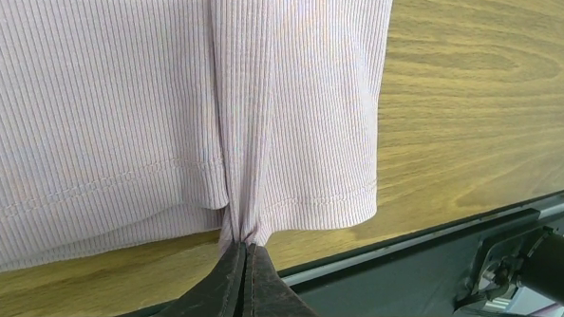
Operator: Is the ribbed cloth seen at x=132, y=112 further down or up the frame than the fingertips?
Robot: Up.
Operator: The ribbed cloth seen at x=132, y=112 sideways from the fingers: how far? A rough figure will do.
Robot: 0.04 m to the left.
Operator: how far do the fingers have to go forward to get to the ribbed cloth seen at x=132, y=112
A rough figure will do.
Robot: 0.02 m.
